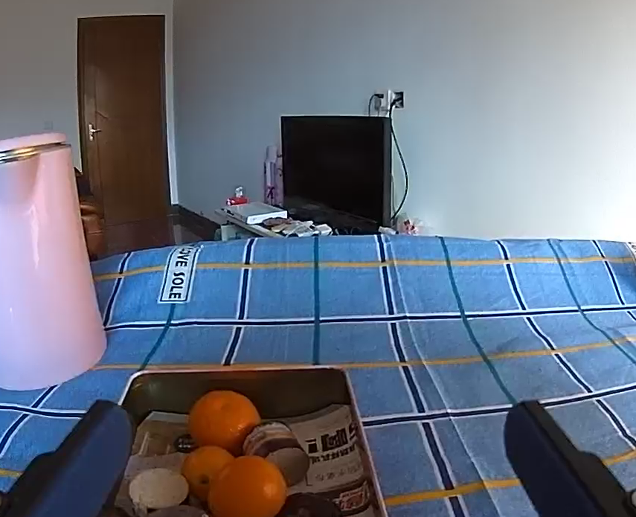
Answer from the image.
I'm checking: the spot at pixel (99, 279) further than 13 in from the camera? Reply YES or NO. YES
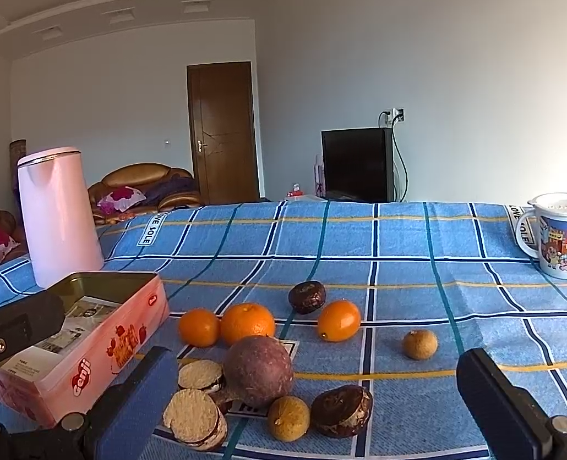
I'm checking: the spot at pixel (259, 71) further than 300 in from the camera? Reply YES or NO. NO
